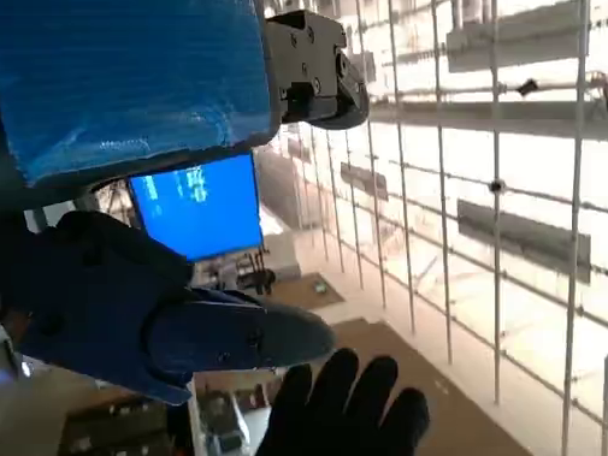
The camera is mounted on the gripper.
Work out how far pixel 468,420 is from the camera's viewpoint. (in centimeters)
It's 295.7 cm away.

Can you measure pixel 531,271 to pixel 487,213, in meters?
Approximately 0.514 m.

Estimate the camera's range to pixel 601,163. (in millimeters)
It's 2515 mm away.

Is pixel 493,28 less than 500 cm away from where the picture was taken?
Yes

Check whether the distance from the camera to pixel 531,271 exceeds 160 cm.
Yes

